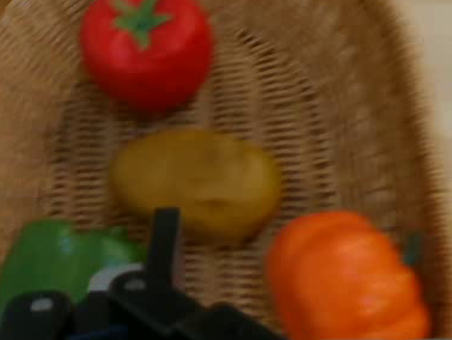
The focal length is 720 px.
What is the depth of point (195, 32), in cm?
40.3
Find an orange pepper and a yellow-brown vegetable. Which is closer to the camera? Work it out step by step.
Orange pepper: pixel (341, 284), depth ≈ 30.7 cm
Yellow-brown vegetable: pixel (217, 176), depth ≈ 35.8 cm
Comparison: 30.7 < 35.8
Closer: orange pepper
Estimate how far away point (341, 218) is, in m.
0.333
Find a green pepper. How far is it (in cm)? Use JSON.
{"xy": [52, 256], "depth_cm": 34.7}
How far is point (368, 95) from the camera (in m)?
0.413
